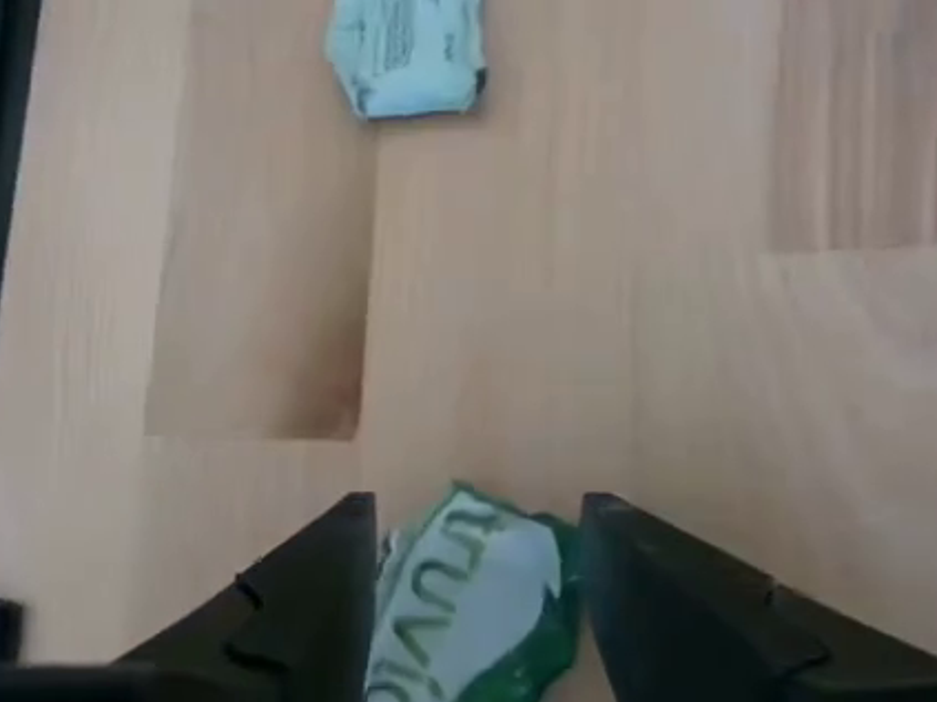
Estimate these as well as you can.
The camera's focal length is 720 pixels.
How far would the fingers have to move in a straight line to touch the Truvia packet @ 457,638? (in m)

0.021

